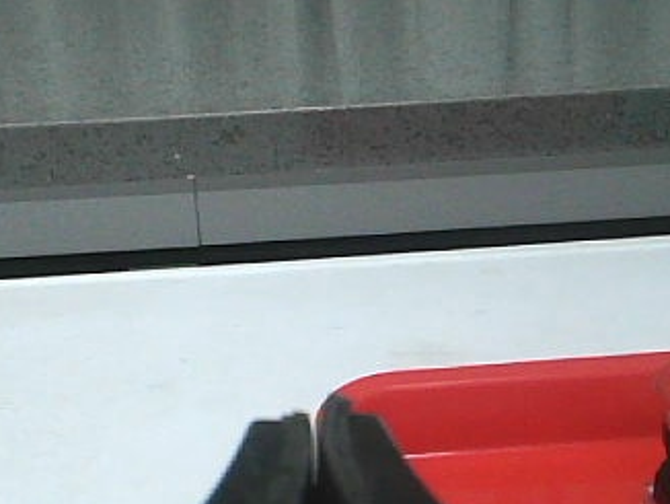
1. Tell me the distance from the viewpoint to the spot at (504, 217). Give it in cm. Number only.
63.9
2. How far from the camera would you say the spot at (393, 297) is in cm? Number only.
58.4
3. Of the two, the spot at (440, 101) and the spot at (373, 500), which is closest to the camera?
spot at (373, 500)
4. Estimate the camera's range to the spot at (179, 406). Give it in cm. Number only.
48.7
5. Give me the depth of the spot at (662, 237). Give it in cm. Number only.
63.7
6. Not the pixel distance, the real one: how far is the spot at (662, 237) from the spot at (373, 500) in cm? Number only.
57.8
